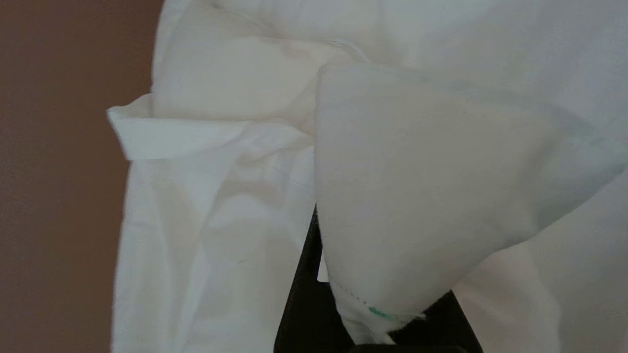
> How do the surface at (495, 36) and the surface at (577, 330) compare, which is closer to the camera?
the surface at (577, 330)
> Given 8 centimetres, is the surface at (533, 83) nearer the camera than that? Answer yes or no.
no
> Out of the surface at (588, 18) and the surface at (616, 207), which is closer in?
the surface at (616, 207)
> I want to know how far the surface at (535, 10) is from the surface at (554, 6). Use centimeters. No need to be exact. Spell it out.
one centimetre
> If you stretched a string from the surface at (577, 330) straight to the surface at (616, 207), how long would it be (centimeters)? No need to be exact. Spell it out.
five centimetres
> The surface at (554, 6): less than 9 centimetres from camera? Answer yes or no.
no
